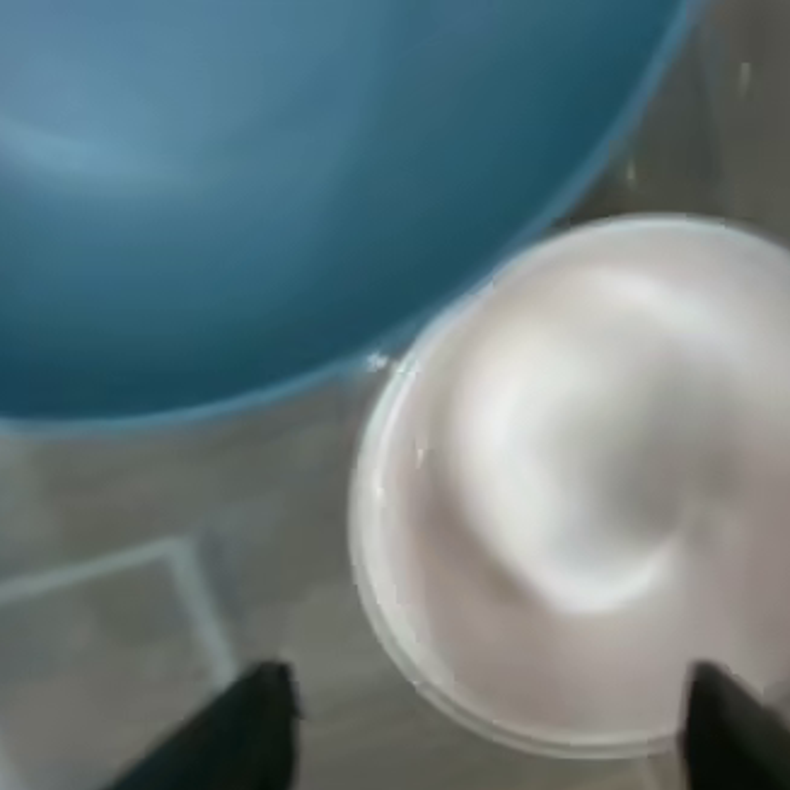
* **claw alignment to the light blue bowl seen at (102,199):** 3.6 inches left and 1.5 inches up
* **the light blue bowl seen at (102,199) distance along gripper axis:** 4.5 inches
